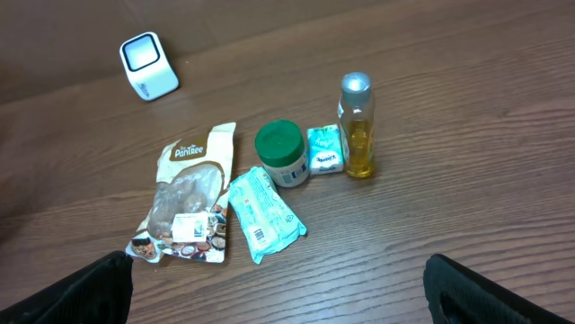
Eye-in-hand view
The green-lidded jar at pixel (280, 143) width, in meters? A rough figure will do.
0.06
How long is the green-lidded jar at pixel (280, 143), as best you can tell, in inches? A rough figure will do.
4
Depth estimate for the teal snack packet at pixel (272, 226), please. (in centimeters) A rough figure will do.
39
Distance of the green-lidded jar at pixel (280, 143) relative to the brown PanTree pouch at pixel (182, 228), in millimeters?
182
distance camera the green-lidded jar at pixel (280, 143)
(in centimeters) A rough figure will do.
39
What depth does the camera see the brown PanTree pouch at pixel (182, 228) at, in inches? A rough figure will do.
16
